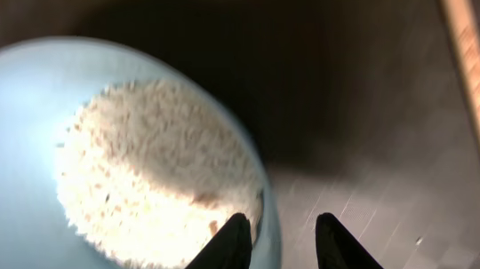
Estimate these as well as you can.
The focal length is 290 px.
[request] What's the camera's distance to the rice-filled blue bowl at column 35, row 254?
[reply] The camera is 11.8 centimeters from the rice-filled blue bowl at column 35, row 254.
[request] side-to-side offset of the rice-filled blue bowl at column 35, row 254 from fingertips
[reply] Just about 10.0 centimeters to the left.
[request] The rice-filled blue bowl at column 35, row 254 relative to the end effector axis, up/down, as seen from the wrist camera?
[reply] Nudge it 2.7 centimeters down.
